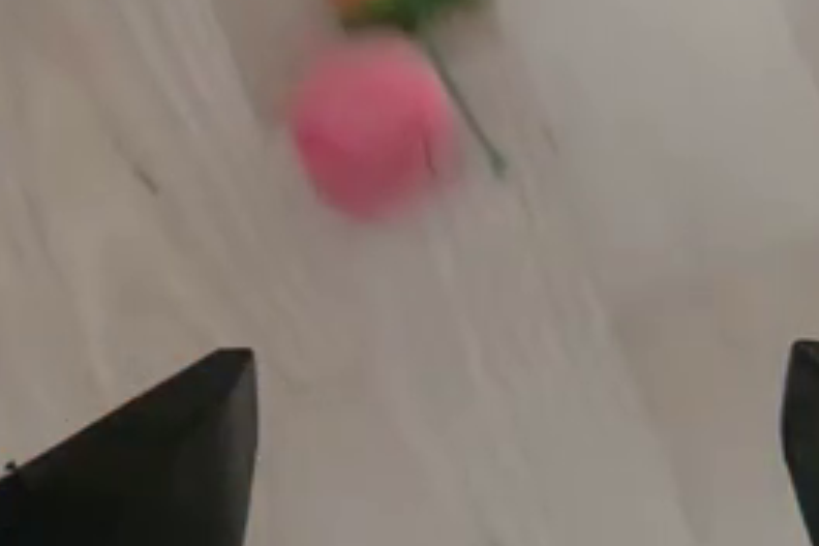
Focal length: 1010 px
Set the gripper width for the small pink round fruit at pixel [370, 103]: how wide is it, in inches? about 1.0 in
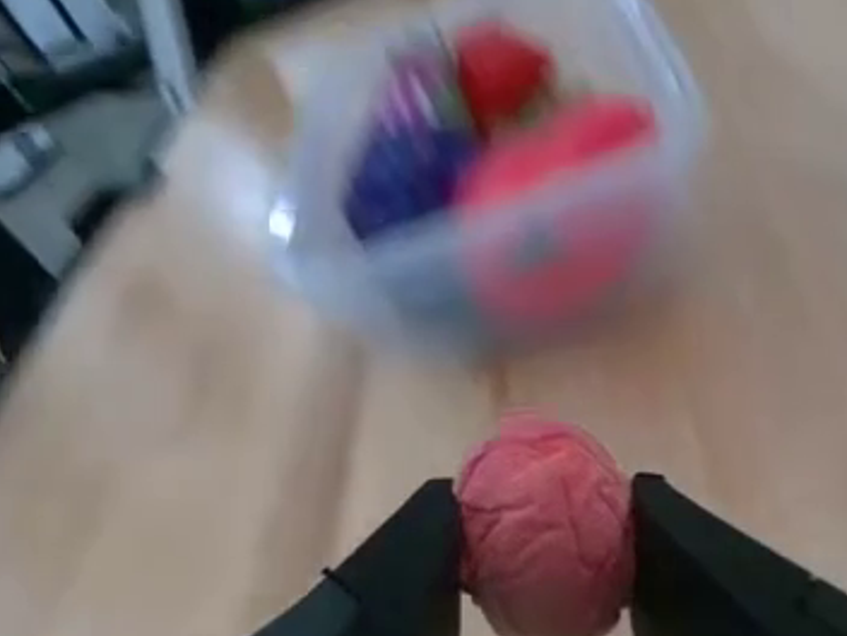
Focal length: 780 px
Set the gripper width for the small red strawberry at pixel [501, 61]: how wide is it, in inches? about 1.2 in
